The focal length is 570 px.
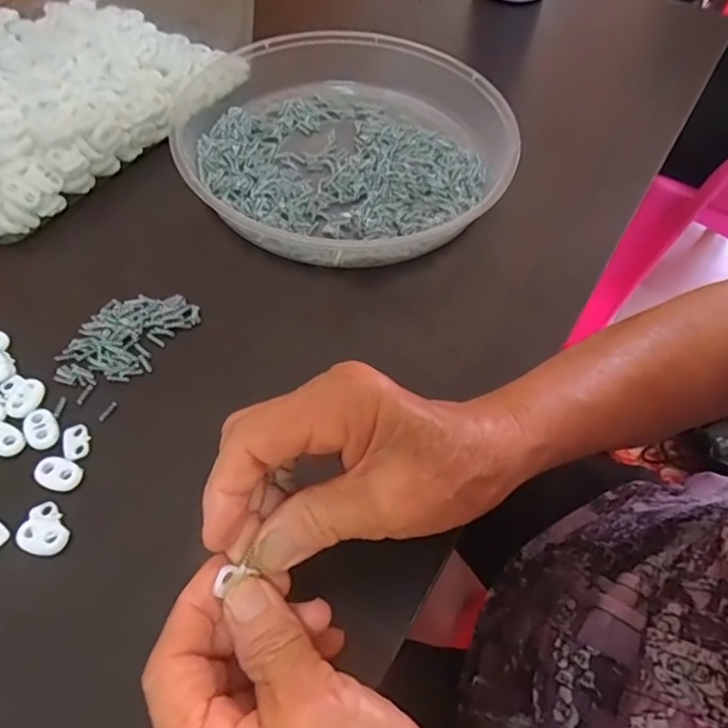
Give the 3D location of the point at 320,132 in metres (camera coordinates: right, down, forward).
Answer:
(-0.034, -0.181, 0.448)

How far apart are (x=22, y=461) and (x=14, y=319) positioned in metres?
0.09

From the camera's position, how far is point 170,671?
0.18m

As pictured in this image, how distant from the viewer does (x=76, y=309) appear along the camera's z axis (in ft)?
1.12

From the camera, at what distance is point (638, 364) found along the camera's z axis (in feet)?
0.90

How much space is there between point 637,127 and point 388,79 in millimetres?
414

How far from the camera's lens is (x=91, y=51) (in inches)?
17.90

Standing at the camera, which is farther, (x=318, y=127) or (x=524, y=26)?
(x=524, y=26)

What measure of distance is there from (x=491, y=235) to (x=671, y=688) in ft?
0.89

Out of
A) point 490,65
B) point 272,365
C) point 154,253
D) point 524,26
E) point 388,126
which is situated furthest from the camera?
point 490,65

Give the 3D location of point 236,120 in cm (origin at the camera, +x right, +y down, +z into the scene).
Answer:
(-9.9, -18.9, 44.3)

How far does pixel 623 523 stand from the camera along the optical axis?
0.36m

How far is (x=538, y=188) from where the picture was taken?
0.85 meters

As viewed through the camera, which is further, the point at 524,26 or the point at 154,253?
the point at 524,26

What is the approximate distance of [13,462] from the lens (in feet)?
0.94

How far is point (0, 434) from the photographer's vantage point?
0.29m

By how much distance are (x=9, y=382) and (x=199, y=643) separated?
198 millimetres

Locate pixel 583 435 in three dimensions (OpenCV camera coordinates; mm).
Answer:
(97, 31, 252)

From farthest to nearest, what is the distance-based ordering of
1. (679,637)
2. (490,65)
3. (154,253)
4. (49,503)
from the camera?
(490,65), (154,253), (49,503), (679,637)

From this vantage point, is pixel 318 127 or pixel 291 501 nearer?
pixel 291 501

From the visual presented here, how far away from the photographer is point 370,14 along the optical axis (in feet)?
2.54

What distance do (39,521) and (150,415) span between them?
0.236 feet

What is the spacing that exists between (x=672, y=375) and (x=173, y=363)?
0.26 meters
